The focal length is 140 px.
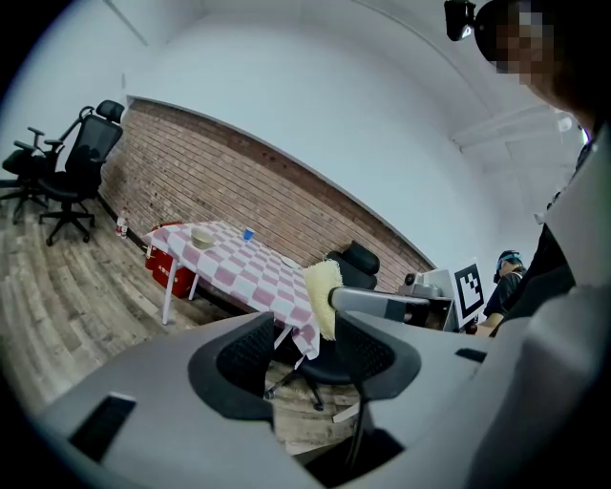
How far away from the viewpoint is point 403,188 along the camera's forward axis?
3.470 ft

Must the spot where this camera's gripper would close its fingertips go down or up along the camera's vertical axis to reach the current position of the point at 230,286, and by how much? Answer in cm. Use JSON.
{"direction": "down", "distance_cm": 12.5}

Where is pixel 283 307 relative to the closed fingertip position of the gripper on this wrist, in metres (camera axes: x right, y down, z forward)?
(-0.108, 0.223, 0.485)

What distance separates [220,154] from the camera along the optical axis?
1001 mm

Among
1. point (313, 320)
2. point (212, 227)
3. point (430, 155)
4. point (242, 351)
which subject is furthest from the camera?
point (430, 155)

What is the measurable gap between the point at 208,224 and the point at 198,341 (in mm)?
982

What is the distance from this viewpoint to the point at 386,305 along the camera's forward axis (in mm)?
123

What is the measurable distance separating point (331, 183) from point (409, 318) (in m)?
1.069

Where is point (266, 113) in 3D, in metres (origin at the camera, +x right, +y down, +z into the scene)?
(-0.297, -0.993, 0.860)

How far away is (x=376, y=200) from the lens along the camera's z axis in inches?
41.69

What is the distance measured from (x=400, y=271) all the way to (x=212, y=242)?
1.635 metres

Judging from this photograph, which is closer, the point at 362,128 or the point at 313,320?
the point at 313,320

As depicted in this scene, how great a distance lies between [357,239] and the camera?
1.241 m

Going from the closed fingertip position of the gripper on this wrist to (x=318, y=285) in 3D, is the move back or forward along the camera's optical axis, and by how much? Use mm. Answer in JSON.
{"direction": "forward", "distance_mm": 40}

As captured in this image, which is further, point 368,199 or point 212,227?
point 368,199

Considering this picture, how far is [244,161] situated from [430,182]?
167.6 centimetres

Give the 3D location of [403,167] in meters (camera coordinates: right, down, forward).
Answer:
(0.834, -0.653, 1.022)

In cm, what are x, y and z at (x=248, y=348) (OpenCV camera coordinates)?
(-3.6, 6.5, 7.5)

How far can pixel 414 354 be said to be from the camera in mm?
44

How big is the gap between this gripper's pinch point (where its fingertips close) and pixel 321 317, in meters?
0.042

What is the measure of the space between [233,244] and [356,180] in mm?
975

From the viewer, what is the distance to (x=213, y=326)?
75 millimetres

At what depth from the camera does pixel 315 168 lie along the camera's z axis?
97.6 centimetres

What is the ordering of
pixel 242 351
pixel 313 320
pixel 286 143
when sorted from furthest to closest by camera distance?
pixel 286 143
pixel 313 320
pixel 242 351

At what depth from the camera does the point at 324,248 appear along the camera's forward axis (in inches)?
48.22

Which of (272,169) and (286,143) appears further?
(272,169)

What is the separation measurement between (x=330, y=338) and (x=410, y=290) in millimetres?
121
